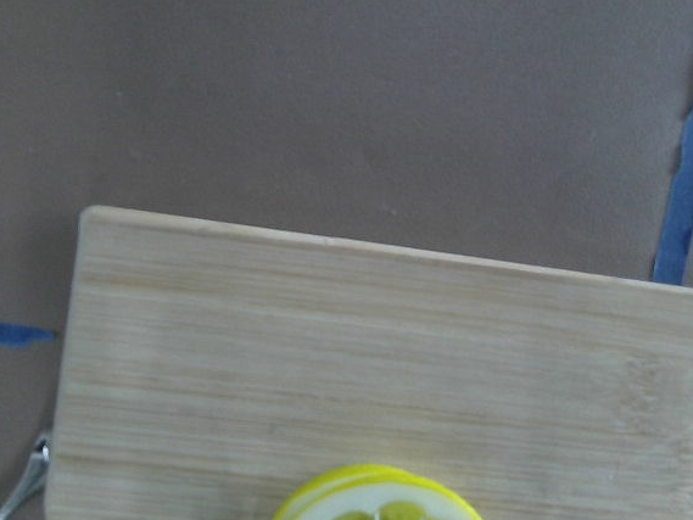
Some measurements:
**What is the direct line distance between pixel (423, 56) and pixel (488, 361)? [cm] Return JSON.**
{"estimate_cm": 8.9}

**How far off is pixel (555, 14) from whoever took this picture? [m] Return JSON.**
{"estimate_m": 0.166}

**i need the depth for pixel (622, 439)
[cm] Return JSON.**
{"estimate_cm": 15.6}

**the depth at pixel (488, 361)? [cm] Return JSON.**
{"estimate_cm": 15.3}

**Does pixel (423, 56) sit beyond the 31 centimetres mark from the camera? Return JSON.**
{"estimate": false}

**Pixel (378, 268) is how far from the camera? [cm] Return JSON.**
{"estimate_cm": 15.0}

